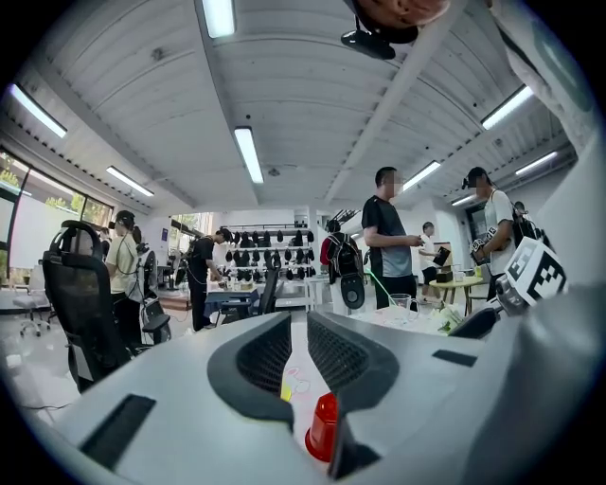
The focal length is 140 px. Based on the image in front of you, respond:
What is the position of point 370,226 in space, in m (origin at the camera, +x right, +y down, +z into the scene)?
(0.523, -0.123, 1.018)

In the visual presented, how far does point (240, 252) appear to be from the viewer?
302.1 cm

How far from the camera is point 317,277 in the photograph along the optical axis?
291.5 cm

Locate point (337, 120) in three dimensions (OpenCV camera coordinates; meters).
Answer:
(0.496, -1.686, 1.590)

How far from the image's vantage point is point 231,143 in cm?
177.0

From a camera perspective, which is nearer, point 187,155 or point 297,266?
point 187,155

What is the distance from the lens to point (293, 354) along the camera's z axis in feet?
1.043

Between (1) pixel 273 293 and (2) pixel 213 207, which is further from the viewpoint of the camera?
(2) pixel 213 207

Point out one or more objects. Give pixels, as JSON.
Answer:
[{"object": "red cup", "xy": [324, 425]}]

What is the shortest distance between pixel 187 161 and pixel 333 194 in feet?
10.588

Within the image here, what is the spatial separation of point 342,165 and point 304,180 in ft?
2.966

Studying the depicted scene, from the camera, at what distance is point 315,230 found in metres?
3.876

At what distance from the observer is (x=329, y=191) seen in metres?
3.606

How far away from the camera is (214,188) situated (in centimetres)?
295.1

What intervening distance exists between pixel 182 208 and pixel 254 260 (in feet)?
9.190

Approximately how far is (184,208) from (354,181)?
469.0cm

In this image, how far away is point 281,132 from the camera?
1765 millimetres

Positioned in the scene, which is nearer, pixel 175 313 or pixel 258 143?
pixel 258 143
